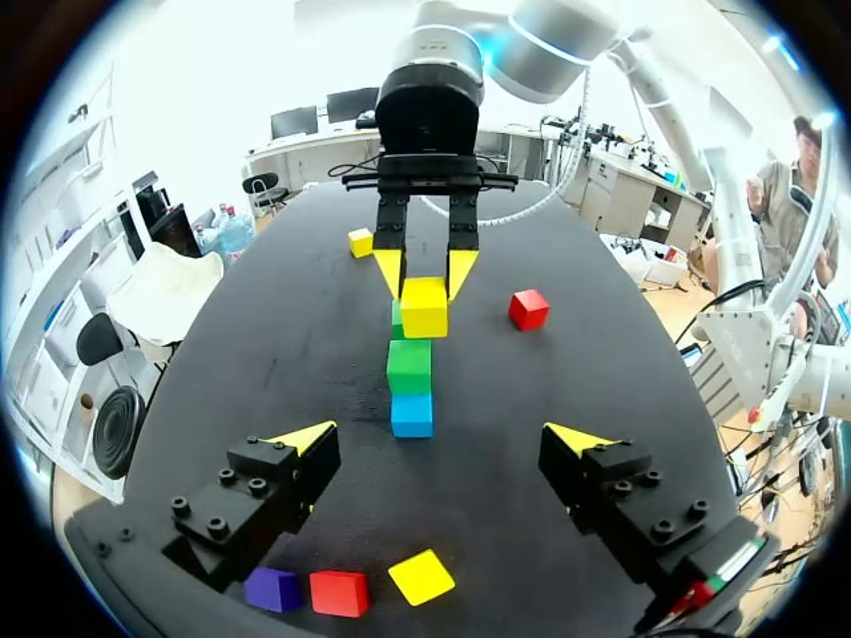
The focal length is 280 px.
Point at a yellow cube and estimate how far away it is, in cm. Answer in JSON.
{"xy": [423, 306], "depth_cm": 19.1}
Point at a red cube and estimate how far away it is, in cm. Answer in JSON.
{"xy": [527, 311], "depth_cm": 28.0}
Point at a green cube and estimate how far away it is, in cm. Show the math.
Position in the image: (408, 359)
Edges: (408, 340), (408, 394)
Size in pixels = 394 - 340 = 54 px
Actual size ~ 4.0 cm
Depth = focal length * actual size / size in pixels = 280 * 4.0 / 54 = 20.7 cm
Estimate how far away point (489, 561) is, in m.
0.143
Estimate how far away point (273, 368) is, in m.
0.254
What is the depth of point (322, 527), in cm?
15.6
